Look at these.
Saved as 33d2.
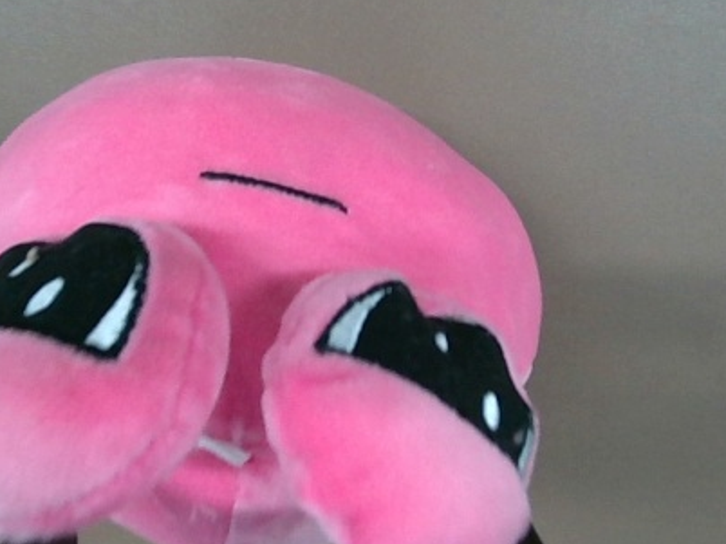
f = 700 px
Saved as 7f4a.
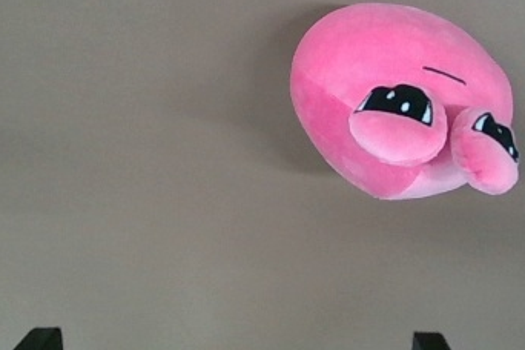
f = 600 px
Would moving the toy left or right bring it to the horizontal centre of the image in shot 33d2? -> Right
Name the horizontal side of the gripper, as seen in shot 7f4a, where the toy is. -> Right
